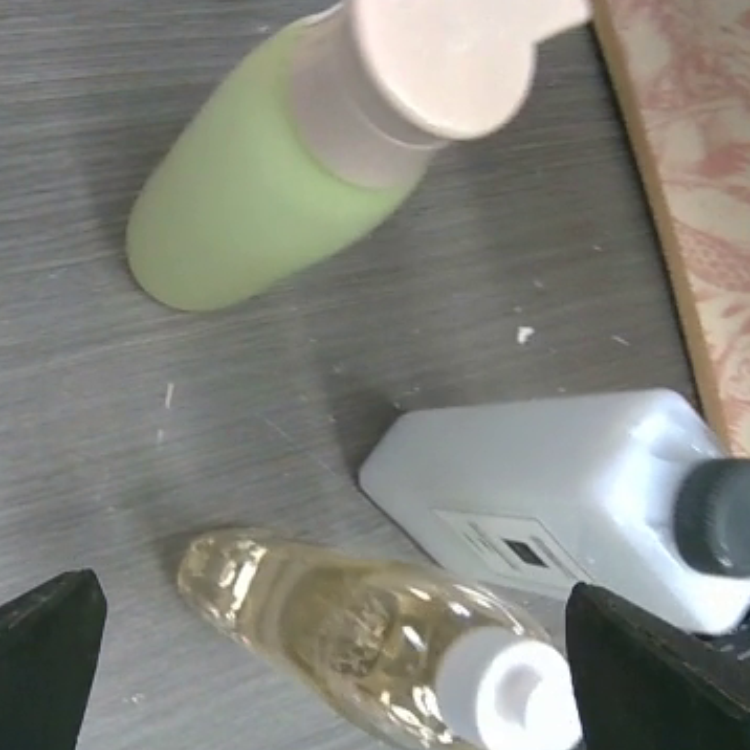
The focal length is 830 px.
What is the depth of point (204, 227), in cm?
26.0
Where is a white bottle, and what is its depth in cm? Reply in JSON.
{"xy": [610, 491], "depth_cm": 23.7}
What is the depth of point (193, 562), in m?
0.326
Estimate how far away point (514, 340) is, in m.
0.414
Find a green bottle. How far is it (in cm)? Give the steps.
Pixel: (323, 130)
Edge pixels: (276, 34), (406, 196)
Apparent size = sqrt((406 - 276)^2 + (196 - 34)^2) = 208 px
Real size ≈ 5.4 cm
Distance = focal length * real size / apparent size = 830 * 5.4 / 208 = 21.5 cm
